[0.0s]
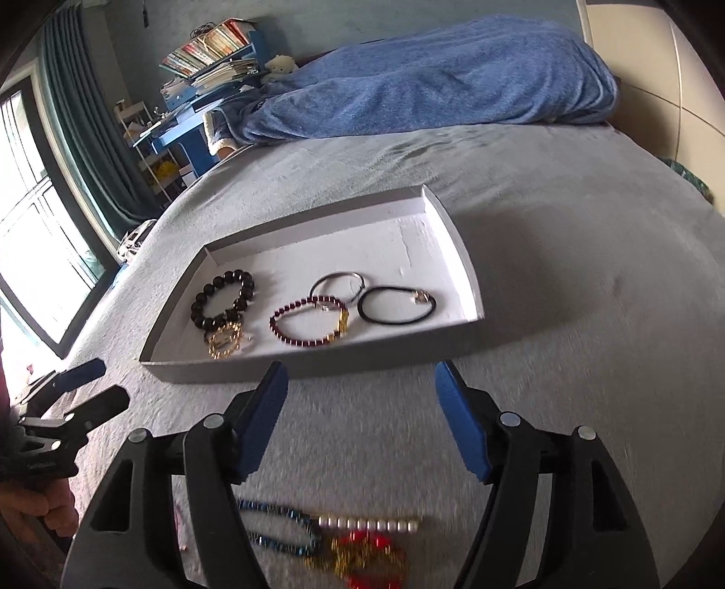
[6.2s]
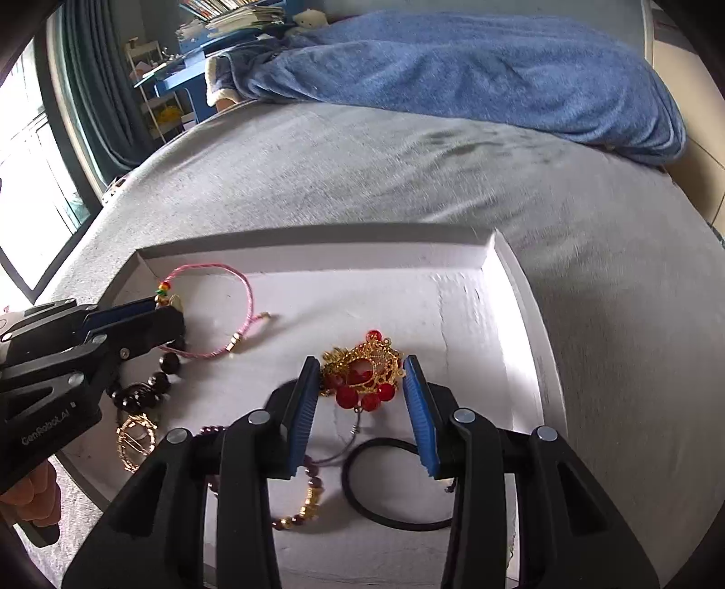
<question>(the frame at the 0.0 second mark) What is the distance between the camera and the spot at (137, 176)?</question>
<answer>139.7 centimetres.</answer>
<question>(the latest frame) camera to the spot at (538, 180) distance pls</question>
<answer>26.4 centimetres.</answer>
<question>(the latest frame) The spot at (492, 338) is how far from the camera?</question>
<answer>14.2 centimetres.</answer>
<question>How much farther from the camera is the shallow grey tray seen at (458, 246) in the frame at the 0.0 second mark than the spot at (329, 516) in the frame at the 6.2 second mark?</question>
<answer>10.8 centimetres.</answer>
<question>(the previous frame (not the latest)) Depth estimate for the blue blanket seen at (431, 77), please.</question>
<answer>59.3 centimetres.</answer>
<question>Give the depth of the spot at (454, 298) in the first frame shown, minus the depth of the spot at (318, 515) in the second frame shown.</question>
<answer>11.3 centimetres.</answer>
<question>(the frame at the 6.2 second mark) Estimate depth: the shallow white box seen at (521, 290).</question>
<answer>12.4 centimetres.</answer>
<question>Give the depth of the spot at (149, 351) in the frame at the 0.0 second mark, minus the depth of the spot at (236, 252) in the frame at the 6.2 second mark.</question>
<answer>2.8 centimetres.</answer>
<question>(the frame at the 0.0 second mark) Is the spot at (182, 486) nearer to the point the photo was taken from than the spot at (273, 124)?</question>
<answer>Yes.</answer>
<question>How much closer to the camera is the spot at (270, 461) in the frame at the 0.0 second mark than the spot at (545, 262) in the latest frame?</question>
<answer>3.1 centimetres.</answer>
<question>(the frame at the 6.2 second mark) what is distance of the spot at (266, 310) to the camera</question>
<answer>17.2 centimetres.</answer>
